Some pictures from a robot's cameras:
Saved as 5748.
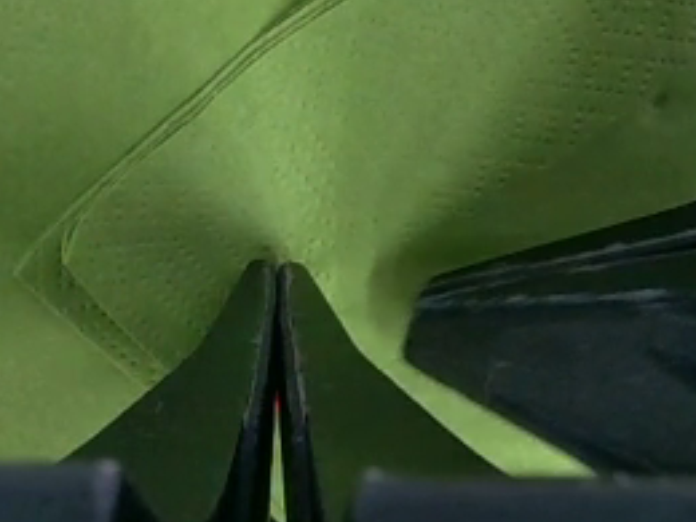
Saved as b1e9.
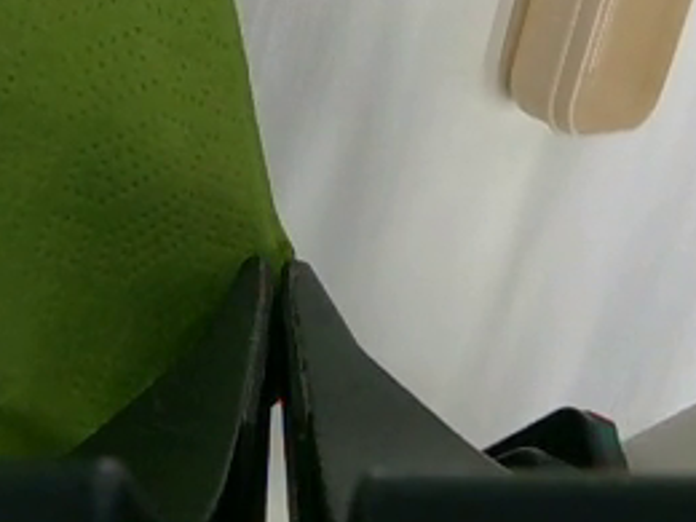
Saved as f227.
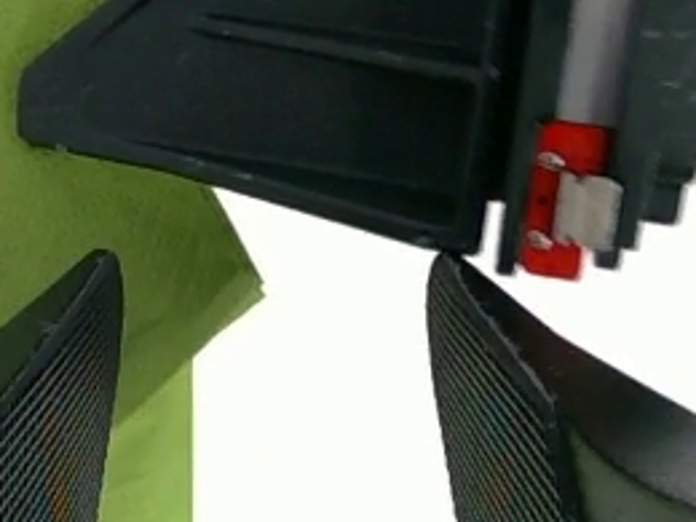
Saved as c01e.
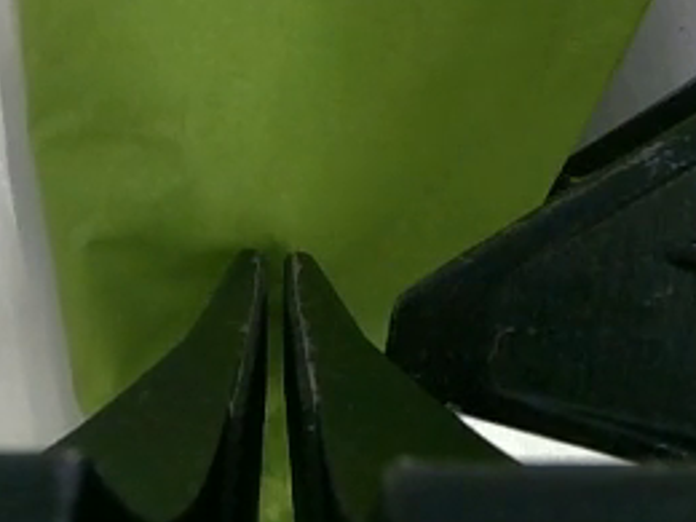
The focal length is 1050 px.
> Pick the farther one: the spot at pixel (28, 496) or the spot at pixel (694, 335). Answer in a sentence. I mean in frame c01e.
Of the pair the spot at pixel (28, 496) and the spot at pixel (694, 335), the one farther out is the spot at pixel (694, 335).
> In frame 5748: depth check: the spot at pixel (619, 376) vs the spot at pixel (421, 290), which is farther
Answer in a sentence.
As for the spot at pixel (619, 376) and the spot at pixel (421, 290), the farther away is the spot at pixel (421, 290).
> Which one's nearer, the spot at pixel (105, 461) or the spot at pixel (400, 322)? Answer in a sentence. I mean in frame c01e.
Between the spot at pixel (105, 461) and the spot at pixel (400, 322), the one more in the foreground is the spot at pixel (105, 461).
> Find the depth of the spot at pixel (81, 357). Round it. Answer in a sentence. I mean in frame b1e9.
In camera coordinates, the spot at pixel (81, 357) has a depth of 15 centimeters.
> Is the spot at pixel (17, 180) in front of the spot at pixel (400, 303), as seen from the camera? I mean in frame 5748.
Yep.
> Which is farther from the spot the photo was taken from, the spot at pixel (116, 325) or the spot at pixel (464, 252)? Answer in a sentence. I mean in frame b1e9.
Out of the spot at pixel (116, 325) and the spot at pixel (464, 252), the one further from the camera is the spot at pixel (464, 252).
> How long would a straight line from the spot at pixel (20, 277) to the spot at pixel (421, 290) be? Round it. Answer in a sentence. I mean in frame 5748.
The segment joining the spot at pixel (20, 277) and the spot at pixel (421, 290) has a length of 6 centimeters.
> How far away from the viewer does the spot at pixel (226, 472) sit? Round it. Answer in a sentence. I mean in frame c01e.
Relative to the camera, the spot at pixel (226, 472) sits at a depth of 8 centimeters.
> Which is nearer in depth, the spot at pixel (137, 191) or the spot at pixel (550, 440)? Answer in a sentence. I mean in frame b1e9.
Of the spot at pixel (137, 191) and the spot at pixel (550, 440), nearest the camera position is the spot at pixel (137, 191).
